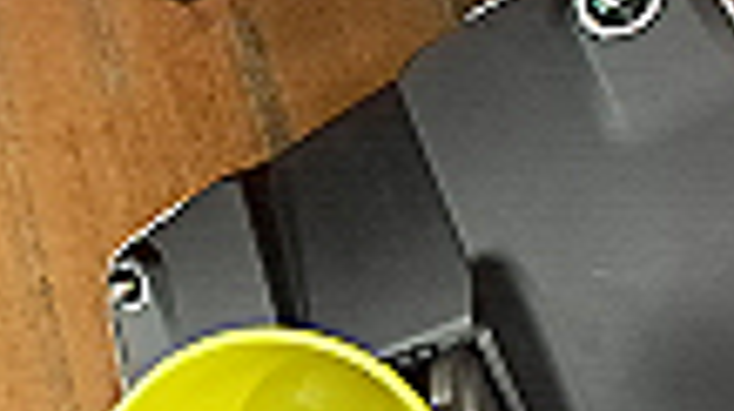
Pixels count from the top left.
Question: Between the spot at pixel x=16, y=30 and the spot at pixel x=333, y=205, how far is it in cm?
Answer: 100.9 centimeters

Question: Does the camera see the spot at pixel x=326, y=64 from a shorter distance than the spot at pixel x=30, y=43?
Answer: yes

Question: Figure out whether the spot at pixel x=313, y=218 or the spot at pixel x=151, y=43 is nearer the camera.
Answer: the spot at pixel x=313, y=218

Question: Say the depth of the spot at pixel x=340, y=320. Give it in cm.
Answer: 57.9 centimeters

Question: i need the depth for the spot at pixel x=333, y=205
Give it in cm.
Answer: 60.1 centimeters

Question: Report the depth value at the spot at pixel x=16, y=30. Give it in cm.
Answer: 125.0 centimeters

